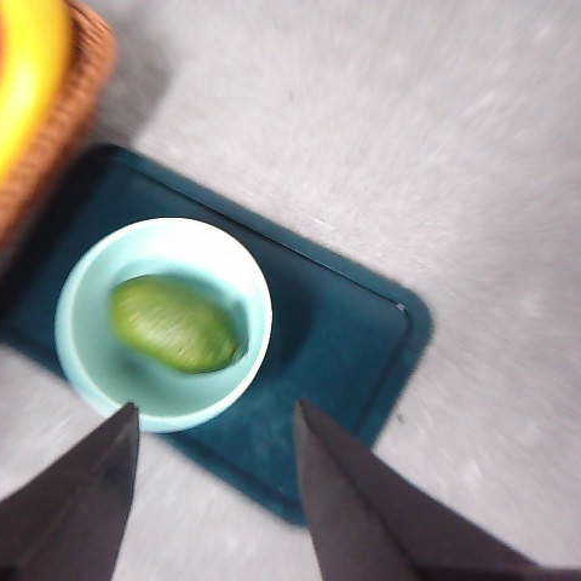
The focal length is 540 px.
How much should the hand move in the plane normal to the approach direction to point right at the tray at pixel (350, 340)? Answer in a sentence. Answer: It's 8.7 cm right and 8.5 cm down in the gripper's frame.
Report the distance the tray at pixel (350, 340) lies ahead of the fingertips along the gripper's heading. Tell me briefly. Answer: 20.9 cm along the approach axis.
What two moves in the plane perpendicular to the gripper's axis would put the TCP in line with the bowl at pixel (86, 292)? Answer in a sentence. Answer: The in-plane displacement from the gripper axis to the bowl at pixel (86, 292) amounts to 7.7 cm left and 4.8 cm down.
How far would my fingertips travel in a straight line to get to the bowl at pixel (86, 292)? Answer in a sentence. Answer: I'd put it at 22.1 cm.
